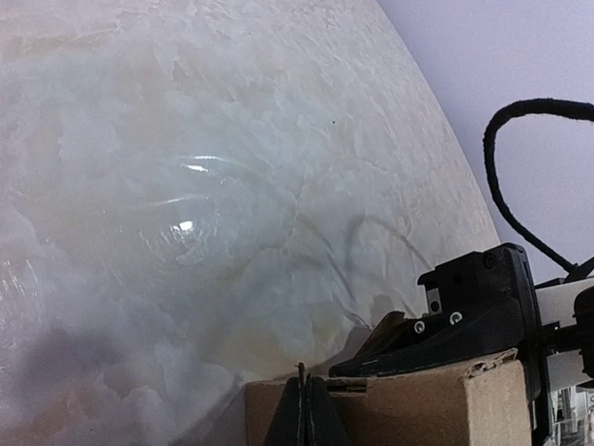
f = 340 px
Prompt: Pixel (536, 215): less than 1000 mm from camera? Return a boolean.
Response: true

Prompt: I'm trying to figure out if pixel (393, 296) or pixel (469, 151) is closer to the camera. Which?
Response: pixel (393, 296)

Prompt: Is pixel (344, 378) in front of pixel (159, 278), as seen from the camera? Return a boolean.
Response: true

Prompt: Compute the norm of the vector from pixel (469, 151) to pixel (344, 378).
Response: 645 mm

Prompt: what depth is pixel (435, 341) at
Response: 105 mm

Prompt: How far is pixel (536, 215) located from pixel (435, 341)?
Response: 627 mm

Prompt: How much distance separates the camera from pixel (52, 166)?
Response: 100 mm

